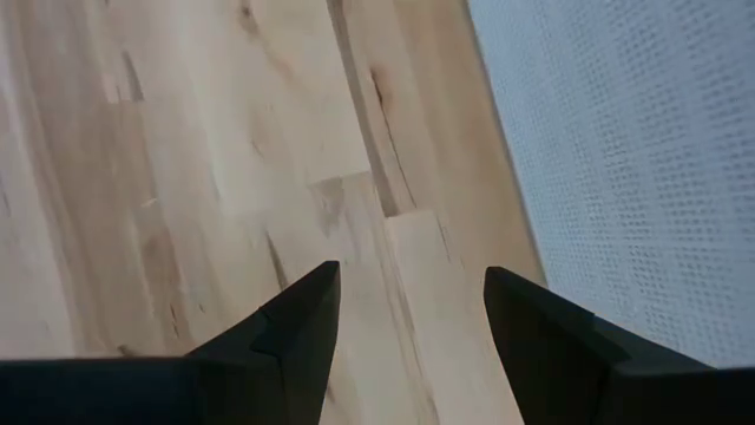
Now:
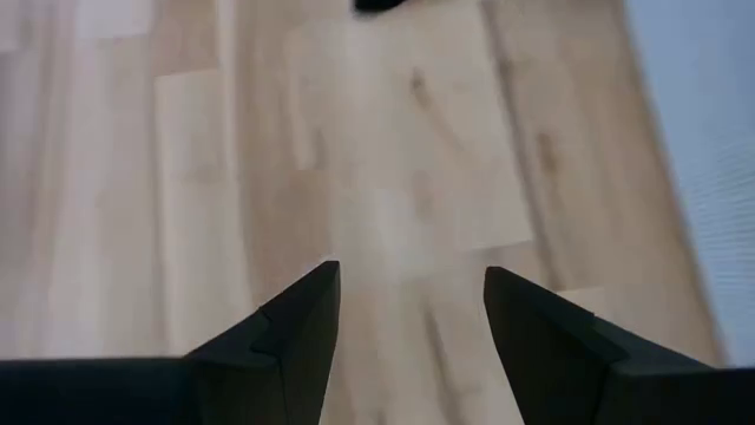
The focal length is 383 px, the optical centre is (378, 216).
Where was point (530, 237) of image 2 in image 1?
[368, 168]
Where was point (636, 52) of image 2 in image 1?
out of view
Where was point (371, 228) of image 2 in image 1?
[202, 166]
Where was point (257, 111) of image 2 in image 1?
[41, 30]
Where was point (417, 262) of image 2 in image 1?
[255, 199]
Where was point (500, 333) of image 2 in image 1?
on the gripper
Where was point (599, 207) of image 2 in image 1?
[428, 137]
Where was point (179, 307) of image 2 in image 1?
out of view
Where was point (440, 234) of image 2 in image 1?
[279, 169]
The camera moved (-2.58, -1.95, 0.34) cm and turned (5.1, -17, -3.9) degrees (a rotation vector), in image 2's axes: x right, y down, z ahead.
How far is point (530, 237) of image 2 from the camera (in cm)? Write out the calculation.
Same point in image 1: (368, 168)
Lens distortion: small
With the camera's turn undone = (368, 168) rotated by (-5.1, 17, 3.9) degrees = (486, 205)
Shift in x = 486 - 530 = -44 px
Pixels from centre = 486 - 378 = 108 px
Depth = (focal length * move right - pixels from centre * move ahead) / shift = (383 * (-2.58) - 108 * 0.34) / (-44) = (-988.14 - 36.72) / (-44) = -1024.86 / (-44) = 23.3 cm
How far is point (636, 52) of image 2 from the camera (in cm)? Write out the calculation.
Same point in image 1: out of view, so can't triangulate
Depth by eye ≈ 24.7 cm
